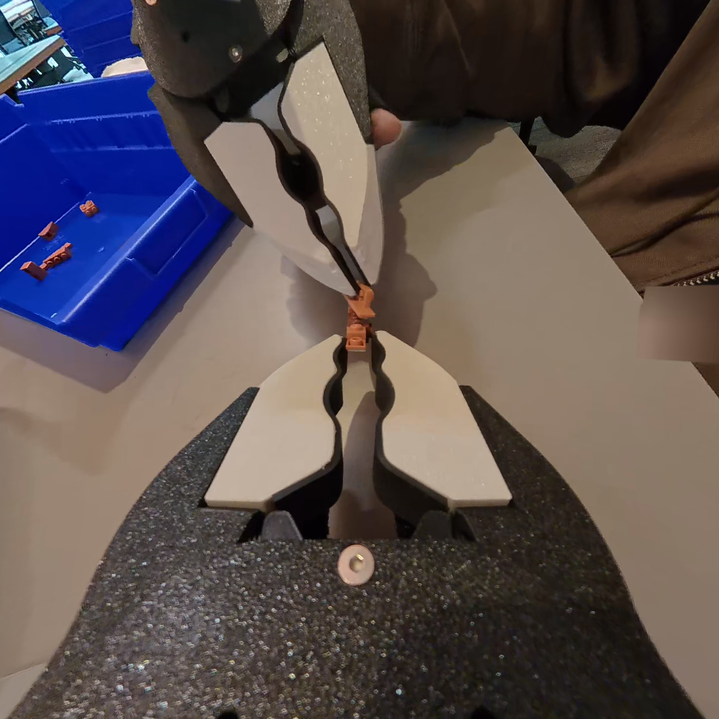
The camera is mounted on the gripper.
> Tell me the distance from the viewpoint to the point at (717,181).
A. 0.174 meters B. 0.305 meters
A
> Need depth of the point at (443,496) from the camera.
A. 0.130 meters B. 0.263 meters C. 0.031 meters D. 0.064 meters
D
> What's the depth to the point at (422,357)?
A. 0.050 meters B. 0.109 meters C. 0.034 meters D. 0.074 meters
B
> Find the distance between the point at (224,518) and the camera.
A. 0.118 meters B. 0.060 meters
B
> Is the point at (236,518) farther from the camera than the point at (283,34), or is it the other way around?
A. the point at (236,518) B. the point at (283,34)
B
